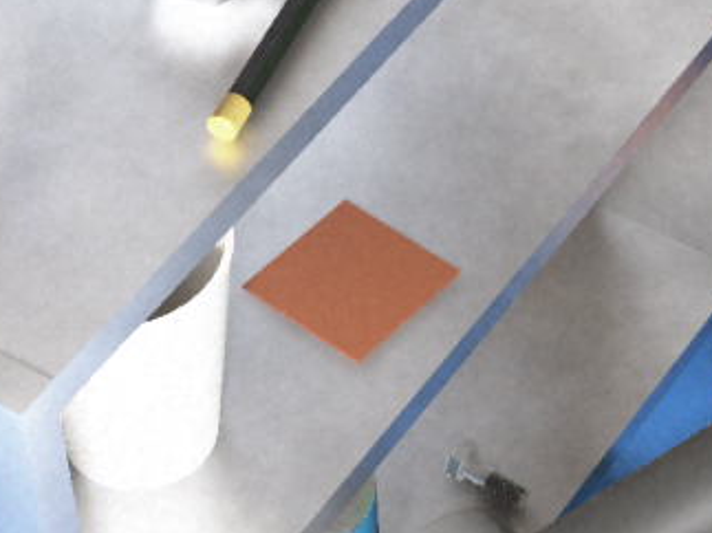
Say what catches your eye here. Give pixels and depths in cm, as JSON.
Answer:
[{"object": "pencil", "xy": [292, 18], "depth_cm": 99.2}]

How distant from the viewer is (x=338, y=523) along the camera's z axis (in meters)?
1.247

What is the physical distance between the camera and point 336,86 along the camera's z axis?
3.243 ft

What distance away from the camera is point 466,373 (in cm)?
144.2

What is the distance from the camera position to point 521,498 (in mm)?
1376

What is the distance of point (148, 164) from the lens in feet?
3.157

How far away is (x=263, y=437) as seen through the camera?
1152 mm
